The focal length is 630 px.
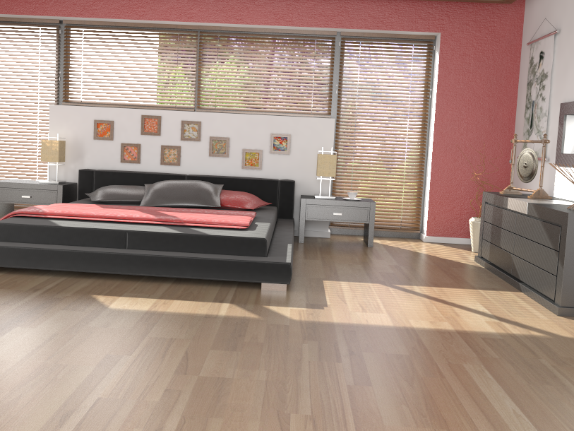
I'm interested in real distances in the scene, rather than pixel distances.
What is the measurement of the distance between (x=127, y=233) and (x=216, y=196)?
5.39 ft

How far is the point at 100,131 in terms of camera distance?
6287 millimetres

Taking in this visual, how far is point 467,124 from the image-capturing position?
6.32 metres

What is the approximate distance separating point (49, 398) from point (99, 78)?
4.95 m

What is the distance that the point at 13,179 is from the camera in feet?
21.8

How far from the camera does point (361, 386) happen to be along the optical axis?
247cm

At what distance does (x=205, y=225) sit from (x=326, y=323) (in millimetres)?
1398

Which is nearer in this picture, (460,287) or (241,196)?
(460,287)

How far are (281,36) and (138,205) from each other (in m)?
2.35

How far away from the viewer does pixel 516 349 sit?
3.06 metres

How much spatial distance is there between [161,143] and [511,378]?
4.48 meters

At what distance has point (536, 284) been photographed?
4.14m

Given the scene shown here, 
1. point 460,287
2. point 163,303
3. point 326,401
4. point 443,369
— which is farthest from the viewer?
point 460,287

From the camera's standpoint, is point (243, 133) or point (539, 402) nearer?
point (539, 402)

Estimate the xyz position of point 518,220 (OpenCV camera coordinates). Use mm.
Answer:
(1645, 31, 4510)

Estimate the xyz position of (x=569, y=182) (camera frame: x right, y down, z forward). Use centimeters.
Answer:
(223, -26, 501)

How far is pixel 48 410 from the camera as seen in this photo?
2087 millimetres

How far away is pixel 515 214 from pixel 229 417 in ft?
10.3

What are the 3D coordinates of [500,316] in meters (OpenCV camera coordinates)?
(1.22, 0.58, 3.65)

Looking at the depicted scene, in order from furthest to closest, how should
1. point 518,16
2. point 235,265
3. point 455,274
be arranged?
point 518,16, point 455,274, point 235,265

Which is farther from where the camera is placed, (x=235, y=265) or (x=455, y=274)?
(x=455, y=274)

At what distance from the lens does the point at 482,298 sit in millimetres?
4080

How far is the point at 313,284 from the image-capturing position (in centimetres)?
421
